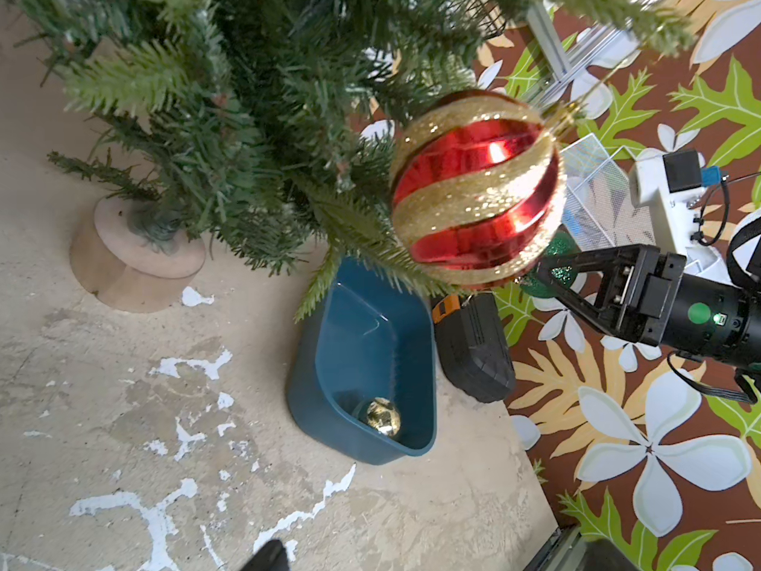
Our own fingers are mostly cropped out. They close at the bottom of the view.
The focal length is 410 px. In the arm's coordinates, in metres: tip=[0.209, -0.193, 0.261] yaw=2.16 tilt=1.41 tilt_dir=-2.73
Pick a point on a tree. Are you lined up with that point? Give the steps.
Tree: at (222, 59)
Going straight down, the gripper lands: below the picture
Offset right in the picture ≈ -0.112 m
Offset up in the picture ≈ 0.152 m
Picture right, in the arm's axes = (cos(yaw), sin(yaw)) = (cos(2.16), sin(2.16)) = (-0.556, 0.831)
Picture up, in the arm's axes = (-sin(yaw), cos(yaw)) = (-0.831, -0.556)
Move = offset right · picture right + offset up · picture up = -0.112 · (-0.556, 0.831) + 0.152 · (-0.831, -0.556) = (-0.064, -0.178) m
Target = tip + move = (0.209, -0.193) + (-0.064, -0.178) = (0.145, -0.371) m
Length of the move = √((-0.064)² + (-0.178)²) = 0.189 m
Lined up (within 0.02 m)? 0.189 ≥ 0.02, so no
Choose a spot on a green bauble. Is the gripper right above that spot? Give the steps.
Green bauble: at (539, 287)
Going straight down, the gripper lands: below the picture
Offset right in the picture ≈ 0.128 m
Offset up in the picture ≈ 0.246 m
Picture right, in the arm's axes = (cos(yaw), sin(yaw)) = (cos(2.16), sin(2.16)) = (-0.556, 0.831)
Picture up, in the arm's axes = (-sin(yaw), cos(yaw)) = (-0.831, -0.556)
Move = offset right · picture right + offset up · picture up = 0.128 · (-0.556, 0.831) + 0.246 · (-0.831, -0.556) = (-0.276, -0.030) m
Target = tip + move = (0.209, -0.193) + (-0.276, -0.030) = (-0.067, -0.223) m
Length of the move = √((-0.276)² + (-0.030)²) = 0.278 m
Lined up (within 0.02 m)? 0.278 ≥ 0.02, so no
